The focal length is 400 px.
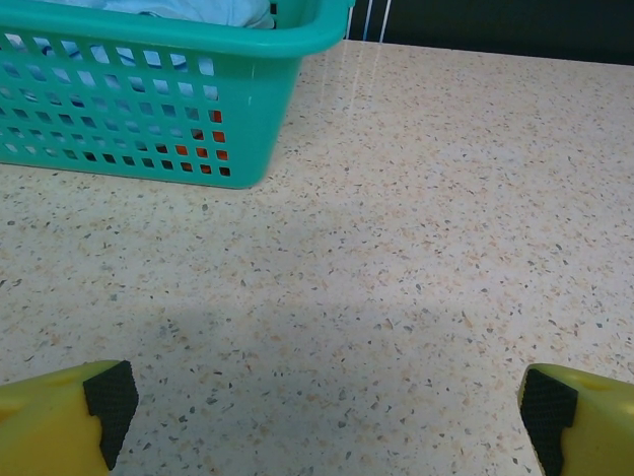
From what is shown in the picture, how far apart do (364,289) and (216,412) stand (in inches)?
3.51

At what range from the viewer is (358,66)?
0.360m

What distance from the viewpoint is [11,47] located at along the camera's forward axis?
0.152 m

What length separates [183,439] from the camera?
0.483 feet

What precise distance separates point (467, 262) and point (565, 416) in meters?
0.149

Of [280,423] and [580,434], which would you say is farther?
[280,423]

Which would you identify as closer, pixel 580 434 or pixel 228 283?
pixel 580 434

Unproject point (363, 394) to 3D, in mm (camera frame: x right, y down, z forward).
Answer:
(20, 66, 166)

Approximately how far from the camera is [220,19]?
27.5 centimetres

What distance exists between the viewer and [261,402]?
0.523 feet

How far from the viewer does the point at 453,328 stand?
19.1 centimetres

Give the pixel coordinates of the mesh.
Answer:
(202, 133)

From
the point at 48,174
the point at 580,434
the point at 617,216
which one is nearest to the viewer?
the point at 580,434

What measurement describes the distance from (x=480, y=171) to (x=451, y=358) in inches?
5.90

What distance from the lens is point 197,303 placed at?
186 millimetres

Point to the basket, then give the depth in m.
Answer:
[248,108], 0.177 m

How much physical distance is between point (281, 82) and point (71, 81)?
0.291ft

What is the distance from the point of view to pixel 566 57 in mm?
443

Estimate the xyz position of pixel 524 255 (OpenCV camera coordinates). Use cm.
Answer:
(12.1, 1.0, 22.8)
